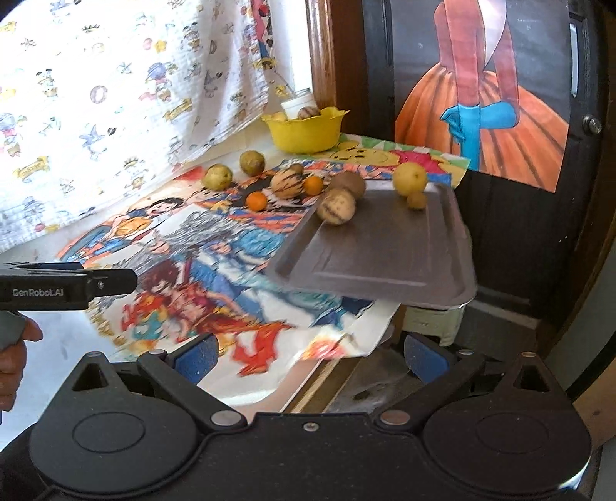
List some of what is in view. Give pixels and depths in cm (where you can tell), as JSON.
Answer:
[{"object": "tabletop", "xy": [46, 347]}, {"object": "striped round fruit", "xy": [336, 206], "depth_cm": 34.6}, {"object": "metal tray", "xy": [385, 254], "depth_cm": 31.0}, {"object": "yellow bowl", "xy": [306, 133], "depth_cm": 60.7}]

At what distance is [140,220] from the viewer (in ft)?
1.463

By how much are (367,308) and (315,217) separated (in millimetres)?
171

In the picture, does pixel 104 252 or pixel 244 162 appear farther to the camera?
pixel 244 162

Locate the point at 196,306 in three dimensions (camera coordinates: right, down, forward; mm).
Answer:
(-113, 40, 267)

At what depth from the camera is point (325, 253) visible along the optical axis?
323 millimetres

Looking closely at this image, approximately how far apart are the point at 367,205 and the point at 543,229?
2.631 ft

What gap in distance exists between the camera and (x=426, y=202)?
0.381 m

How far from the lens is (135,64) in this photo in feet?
1.131

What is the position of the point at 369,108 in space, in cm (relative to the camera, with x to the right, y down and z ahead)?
(20.1, -54.5, 87.9)

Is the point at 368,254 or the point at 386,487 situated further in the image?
the point at 368,254

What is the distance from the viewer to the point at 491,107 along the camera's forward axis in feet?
2.140

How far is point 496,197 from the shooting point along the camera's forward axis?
31.72 inches

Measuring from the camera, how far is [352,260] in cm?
30.7

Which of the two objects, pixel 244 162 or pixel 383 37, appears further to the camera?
pixel 383 37

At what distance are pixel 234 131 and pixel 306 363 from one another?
1.927 feet

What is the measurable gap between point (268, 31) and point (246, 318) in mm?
763

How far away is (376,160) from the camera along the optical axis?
0.610m
